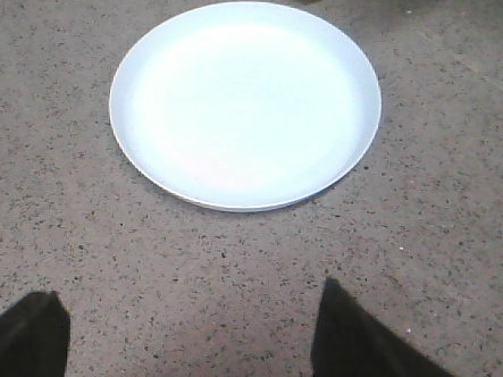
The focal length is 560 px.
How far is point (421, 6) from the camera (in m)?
0.439
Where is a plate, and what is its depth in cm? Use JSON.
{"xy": [244, 103], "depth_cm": 39.5}
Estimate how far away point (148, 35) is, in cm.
41.4
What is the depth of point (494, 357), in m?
0.299
